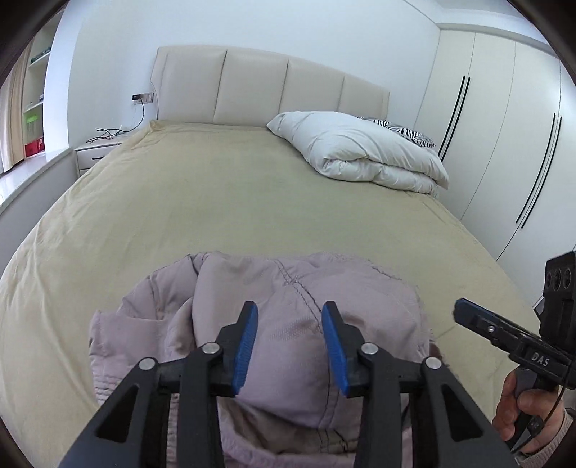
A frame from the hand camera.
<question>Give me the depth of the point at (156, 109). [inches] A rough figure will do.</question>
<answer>44</answer>
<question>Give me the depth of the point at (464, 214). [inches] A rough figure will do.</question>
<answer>53</answer>
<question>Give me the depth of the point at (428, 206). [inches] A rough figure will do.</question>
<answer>34</answer>
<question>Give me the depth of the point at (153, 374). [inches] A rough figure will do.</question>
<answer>2</answer>
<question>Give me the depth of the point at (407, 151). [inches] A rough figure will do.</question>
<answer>32</answer>
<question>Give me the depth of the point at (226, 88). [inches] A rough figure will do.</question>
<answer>43</answer>
